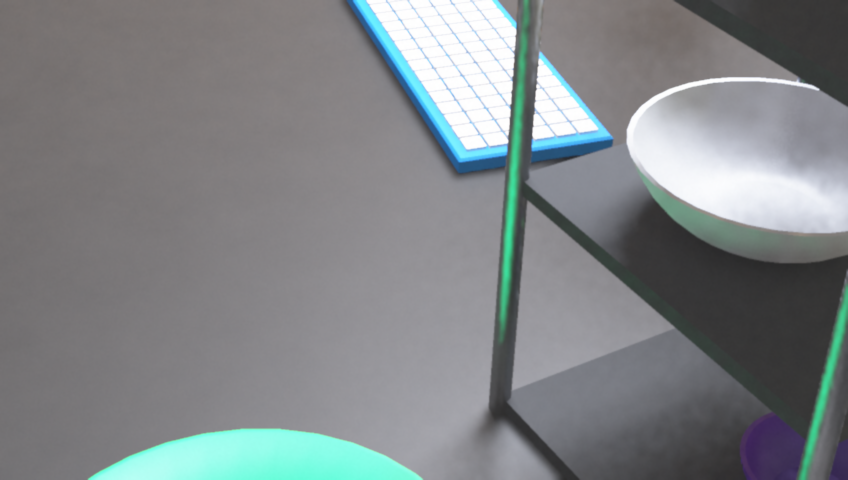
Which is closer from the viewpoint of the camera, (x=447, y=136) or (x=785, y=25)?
(x=785, y=25)

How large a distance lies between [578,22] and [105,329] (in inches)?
23.18

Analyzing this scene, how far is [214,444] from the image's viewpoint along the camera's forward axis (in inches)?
32.24

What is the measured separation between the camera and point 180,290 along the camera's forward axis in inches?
38.21

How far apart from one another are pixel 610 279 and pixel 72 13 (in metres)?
0.602

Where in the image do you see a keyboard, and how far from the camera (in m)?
(474,80), 1.192 m

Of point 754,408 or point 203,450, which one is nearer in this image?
point 203,450

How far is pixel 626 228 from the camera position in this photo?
746mm

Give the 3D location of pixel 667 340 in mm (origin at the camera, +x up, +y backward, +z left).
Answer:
(-65, -925, -158)

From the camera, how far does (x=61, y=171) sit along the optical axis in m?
1.089

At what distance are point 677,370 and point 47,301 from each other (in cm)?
42.0

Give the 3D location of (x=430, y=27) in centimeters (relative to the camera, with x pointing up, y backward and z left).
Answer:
(19.0, -127.0, -0.6)

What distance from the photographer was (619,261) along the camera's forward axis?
72.1 centimetres

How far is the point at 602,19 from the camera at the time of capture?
1.332 metres

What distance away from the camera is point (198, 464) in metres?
0.810

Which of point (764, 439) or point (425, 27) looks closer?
point (764, 439)

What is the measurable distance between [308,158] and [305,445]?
1.139ft

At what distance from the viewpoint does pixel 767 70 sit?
1258 mm
